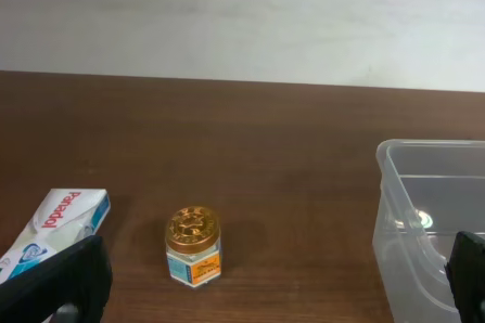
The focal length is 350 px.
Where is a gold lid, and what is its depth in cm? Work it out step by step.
Position in the image: (193, 223)
Edge pixels: (166, 230), (219, 230)
Apparent size = 219 - 166 = 53 px
Physical size: about 3.9 cm
Distance from the camera = focal length * physical size / apparent size = 350 * 3.9 / 53 = 25.8 cm
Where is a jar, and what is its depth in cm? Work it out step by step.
Position in the image: (193, 247)
Edge pixels: (193, 206), (193, 287)
Apparent size = 287 - 206 = 81 px
Physical size: about 6.1 cm
Distance from the camera = focal length * physical size / apparent size = 350 * 6.1 / 81 = 26.4 cm
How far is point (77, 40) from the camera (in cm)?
60.4
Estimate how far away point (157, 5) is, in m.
0.573
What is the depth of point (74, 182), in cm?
37.3
